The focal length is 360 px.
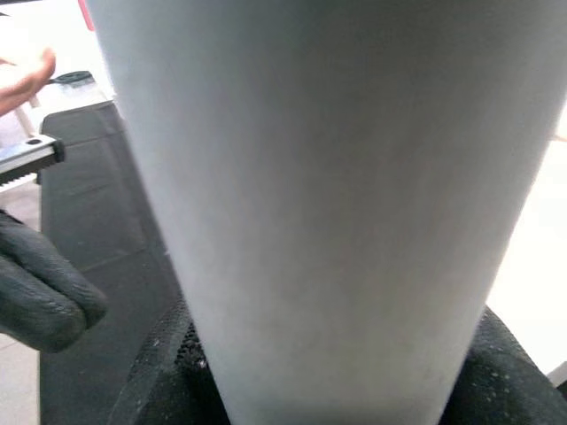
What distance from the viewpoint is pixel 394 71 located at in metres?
0.03

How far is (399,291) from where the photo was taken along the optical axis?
0.04m

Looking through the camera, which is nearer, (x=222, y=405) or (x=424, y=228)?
(x=424, y=228)

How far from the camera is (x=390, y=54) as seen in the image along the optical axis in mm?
30

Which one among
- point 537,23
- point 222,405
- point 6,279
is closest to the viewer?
point 537,23

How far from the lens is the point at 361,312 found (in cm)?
4.6

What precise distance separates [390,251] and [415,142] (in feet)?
0.04

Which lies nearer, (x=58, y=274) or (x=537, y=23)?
(x=537, y=23)

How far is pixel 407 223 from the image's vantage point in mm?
39

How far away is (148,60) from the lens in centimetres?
3.4

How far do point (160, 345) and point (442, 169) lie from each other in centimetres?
5.2

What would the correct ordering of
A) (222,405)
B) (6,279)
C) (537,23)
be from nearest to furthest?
(537,23), (222,405), (6,279)

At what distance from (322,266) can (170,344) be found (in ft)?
0.11

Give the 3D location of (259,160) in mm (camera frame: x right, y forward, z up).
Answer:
(-2, 35, 5)

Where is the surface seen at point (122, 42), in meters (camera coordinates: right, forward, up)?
(-0.015, 0.034, 0.016)

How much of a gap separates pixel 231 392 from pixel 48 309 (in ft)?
0.31

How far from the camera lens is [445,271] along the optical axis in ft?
0.14

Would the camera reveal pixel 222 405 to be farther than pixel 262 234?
Yes

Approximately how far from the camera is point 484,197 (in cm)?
3.9

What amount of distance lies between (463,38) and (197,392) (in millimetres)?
61

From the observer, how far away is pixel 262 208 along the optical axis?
1.50 inches

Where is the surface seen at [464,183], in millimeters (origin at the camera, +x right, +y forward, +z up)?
(19, 37, 3)
